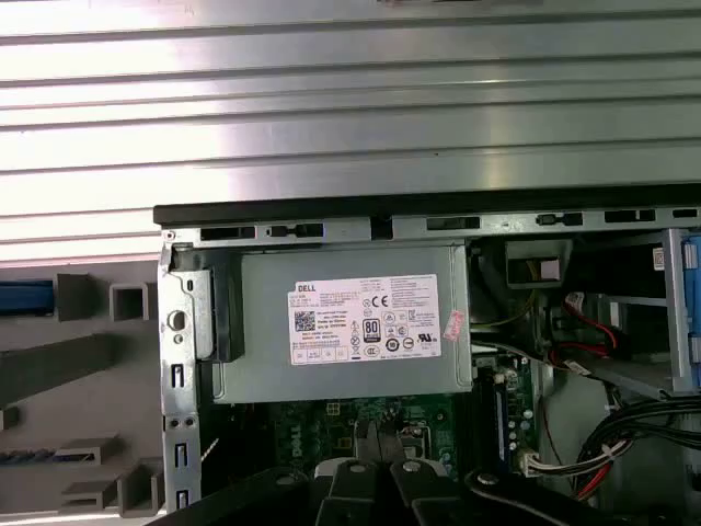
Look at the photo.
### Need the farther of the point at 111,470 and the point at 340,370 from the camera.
point at 111,470

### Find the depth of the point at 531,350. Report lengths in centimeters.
36.4

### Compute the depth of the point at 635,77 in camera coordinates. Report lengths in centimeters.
39.2

